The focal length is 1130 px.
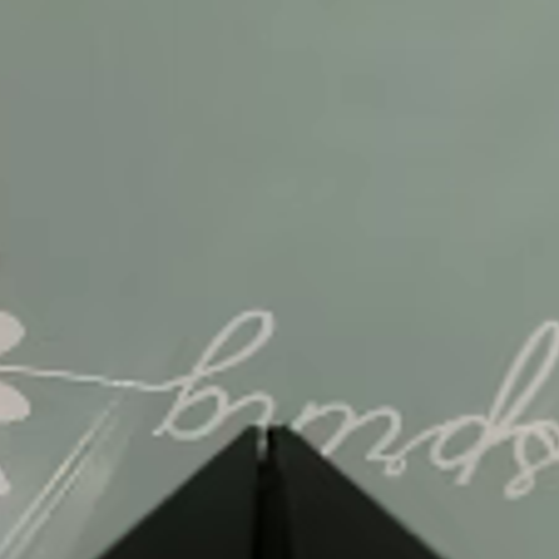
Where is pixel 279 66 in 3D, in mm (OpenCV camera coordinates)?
(0, -47, 248)

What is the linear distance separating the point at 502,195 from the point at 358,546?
0.398ft

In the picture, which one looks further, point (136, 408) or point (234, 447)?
point (136, 408)

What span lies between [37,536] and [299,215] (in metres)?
0.121

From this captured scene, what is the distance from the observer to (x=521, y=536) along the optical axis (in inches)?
10.92

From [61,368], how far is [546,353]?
0.393ft

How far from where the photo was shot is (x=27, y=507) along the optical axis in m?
0.307

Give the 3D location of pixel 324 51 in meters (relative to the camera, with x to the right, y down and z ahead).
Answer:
(0.010, -0.050, 0.245)

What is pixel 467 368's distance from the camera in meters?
0.264

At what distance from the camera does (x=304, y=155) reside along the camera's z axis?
0.254 meters

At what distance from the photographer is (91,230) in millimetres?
272

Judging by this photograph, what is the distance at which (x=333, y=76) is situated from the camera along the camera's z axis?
0.247m

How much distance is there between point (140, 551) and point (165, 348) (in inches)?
5.44

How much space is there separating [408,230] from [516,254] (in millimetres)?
24

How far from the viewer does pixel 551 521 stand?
274mm

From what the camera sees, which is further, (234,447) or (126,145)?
(126,145)

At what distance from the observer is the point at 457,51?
239mm

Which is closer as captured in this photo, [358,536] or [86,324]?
[358,536]

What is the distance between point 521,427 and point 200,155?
0.098 m

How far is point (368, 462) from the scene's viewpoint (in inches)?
10.98

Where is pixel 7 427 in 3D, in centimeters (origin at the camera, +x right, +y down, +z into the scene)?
(-7.2, 3.9, 29.8)
